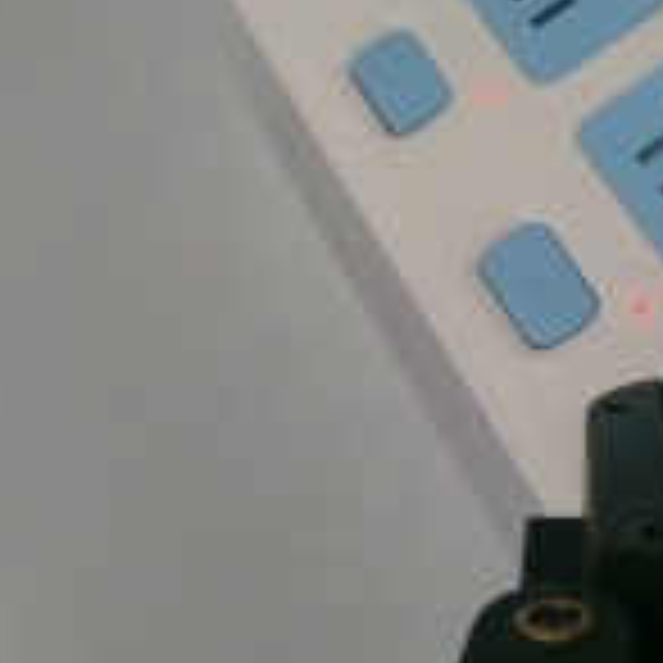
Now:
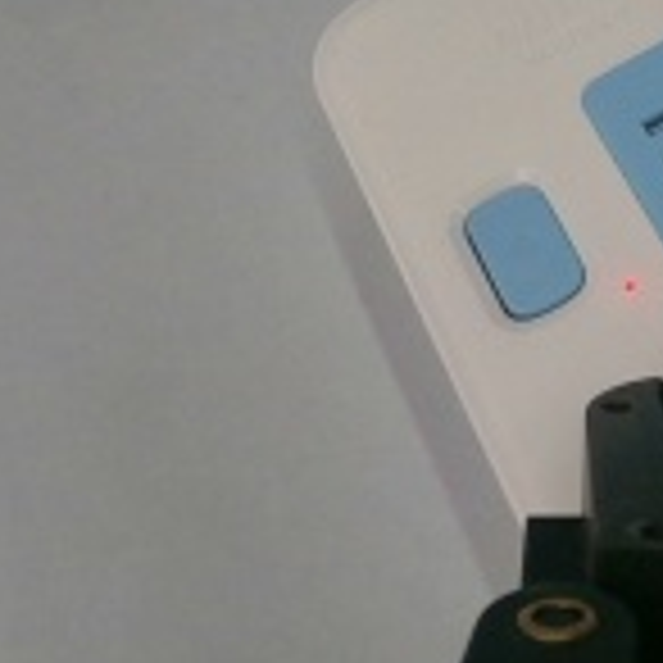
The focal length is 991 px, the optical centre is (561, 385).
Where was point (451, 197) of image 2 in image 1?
[337, 47]
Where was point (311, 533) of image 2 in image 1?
[261, 366]
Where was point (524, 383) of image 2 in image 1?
[407, 184]
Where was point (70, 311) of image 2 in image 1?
[41, 216]
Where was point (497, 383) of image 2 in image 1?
[386, 187]
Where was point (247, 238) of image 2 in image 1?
[186, 134]
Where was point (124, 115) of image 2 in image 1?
[71, 47]
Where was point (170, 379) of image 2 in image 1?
[131, 259]
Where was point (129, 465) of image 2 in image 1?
[103, 335]
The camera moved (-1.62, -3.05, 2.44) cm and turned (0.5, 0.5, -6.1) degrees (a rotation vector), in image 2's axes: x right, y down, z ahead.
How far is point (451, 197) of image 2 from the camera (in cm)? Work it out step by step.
Same point in image 1: (337, 47)
Lens distortion: small
With the camera's turn undone = (337, 47) rotated by (-0.5, -0.5, 6.1) degrees = (365, 34)
Shift in y = 34 - 197 = -163 px
Pixels from centre = 34 - 385 = -351 px
Depth = (focal length × move down - pixels from centre × move ahead) / shift = (991 × (-3.05) - (-351) × 2.44) / (-163) = (-3022.55 - (-856.44)) / (-163) = -2166.11 / (-163) = 13.3 cm
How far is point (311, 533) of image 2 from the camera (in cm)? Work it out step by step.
Same point in image 1: (261, 366)
Lens distortion: small
With the camera's turn undone = (261, 366) rotated by (-0.5, -0.5, 6.1) degrees = (255, 342)
Shift in y = 342 - 533 = -191 px
Pixels from centre = 342 - 385 = -43 px
Depth = (focal length × move down - pixels from centre × move ahead) / shift = (991 × (-3.05) - (-43) × 2.44) / (-191) = (-3022.55 - (-104.92)) / (-191) = -2917.63 / (-191) = 15.3 cm
